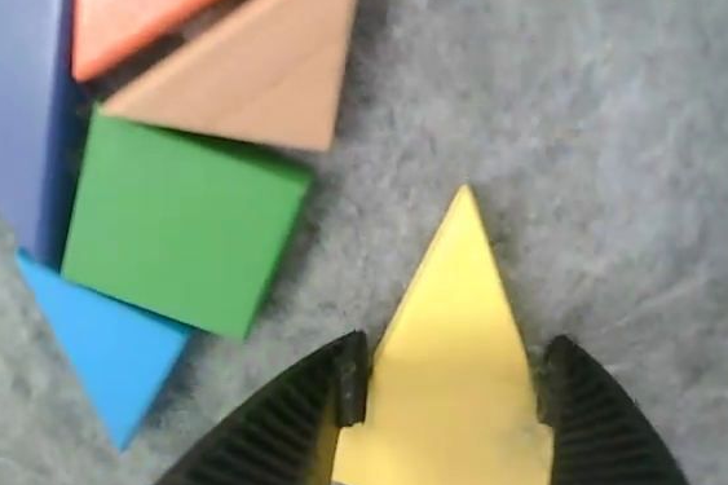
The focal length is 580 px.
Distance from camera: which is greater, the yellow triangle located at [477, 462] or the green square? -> yellow triangle
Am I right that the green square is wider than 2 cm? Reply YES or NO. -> YES
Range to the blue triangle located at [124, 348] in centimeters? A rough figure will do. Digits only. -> 12
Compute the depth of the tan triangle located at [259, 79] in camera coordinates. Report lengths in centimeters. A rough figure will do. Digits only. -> 9
